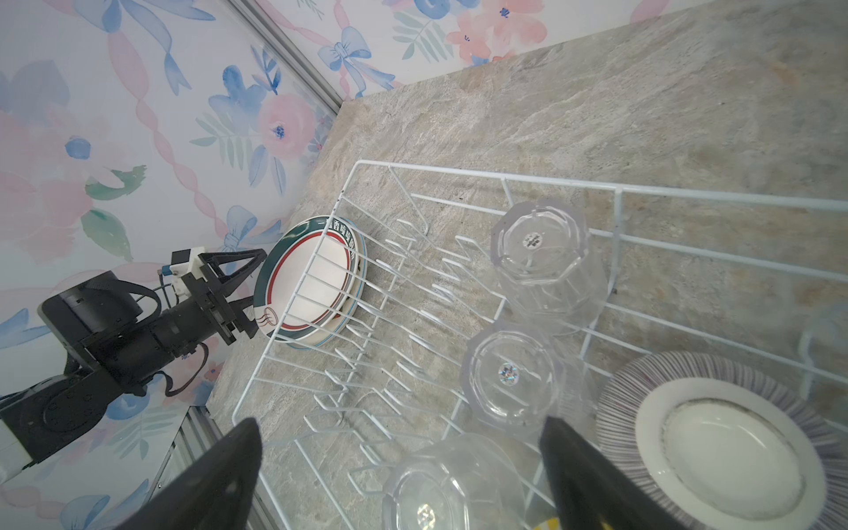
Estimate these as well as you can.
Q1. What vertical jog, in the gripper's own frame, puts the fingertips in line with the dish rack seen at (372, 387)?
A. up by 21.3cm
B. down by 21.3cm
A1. B

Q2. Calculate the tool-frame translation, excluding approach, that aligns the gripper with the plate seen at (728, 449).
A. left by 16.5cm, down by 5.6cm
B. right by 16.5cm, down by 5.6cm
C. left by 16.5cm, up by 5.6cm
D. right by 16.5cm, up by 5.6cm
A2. B

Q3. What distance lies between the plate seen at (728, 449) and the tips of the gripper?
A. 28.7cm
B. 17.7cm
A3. B

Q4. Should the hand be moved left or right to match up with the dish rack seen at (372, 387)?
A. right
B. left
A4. B

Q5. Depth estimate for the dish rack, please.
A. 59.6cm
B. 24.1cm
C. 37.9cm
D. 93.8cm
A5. C

